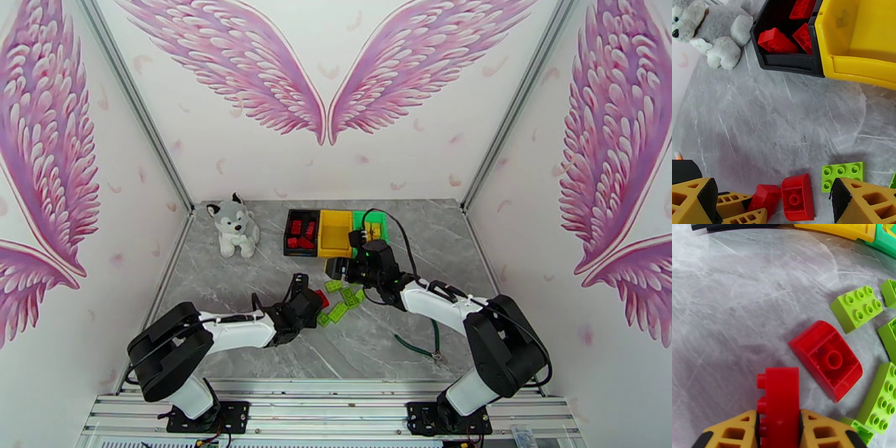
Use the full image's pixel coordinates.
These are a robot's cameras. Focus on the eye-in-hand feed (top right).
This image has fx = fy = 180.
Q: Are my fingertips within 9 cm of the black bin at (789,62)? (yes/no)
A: no
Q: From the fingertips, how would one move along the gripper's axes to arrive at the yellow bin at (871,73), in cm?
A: right: 10, up: 3 and forward: 10
